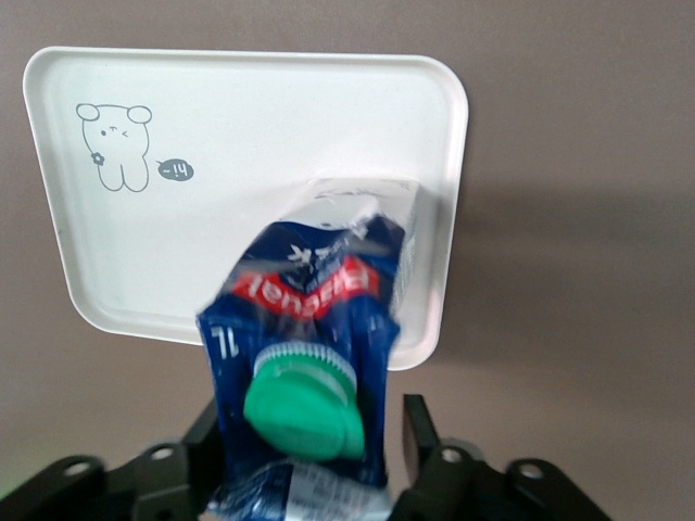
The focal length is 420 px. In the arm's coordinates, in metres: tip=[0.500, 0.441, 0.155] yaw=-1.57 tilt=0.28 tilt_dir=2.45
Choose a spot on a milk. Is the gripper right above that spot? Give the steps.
Milk: at (315, 315)
Where the gripper would land: (371, 274)
Error right in the image ≈ 0.007 m (measured in the arm's xy plane; from this camera angle, the point appears left of the landing spot)
Error up in the image ≈ 0.059 m (measured in the arm's xy plane; from this camera angle, the point appears below the landing spot)
Image right, in the arm's axes = (cos(yaw), sin(yaw)) = (cos(-1.57), sin(-1.57)) = (0.001, -1.000)
Image up, in the arm's axes = (-sin(yaw), cos(yaw)) = (1.000, 0.001)
Move = error right × image right + error up × image up = 0.007 × (0.001, -1.000) + 0.059 × (1.000, 0.001) = (0.059, -0.007) m
New position = tip + move = (0.500, 0.441) + (0.059, -0.007) = (0.559, 0.434) m
Distance to move = √(0.059² + (-0.007)²) = 0.059 m
Lined up (within 0.02 m)? 0.059 ≥ 0.02, so no
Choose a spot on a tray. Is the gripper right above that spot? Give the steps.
Tray: at (217, 217)
Where the gripper would land: (371, 274)
Error right in the image ≈ -0.117 m
Error up in the image ≈ 0.040 m
Image right, in the arm's axes = (cos(yaw), sin(yaw)) = (cos(-1.57), sin(-1.57)) = (0.001, -1.000)
Image up, in the arm's axes = (-sin(yaw), cos(yaw)) = (1.000, 0.001)
Move = error right × image right + error up × image up = -0.117 × (0.001, -1.000) + 0.040 × (1.000, 0.001) = (0.040, 0.117) m
New position = tip + move = (0.500, 0.441) + (0.040, 0.117) = (0.540, 0.558) m
Distance to move = √(0.040² + 0.117²) = 0.124 m
Lined up (within 0.02 m)? 0.124 ≥ 0.02, so no
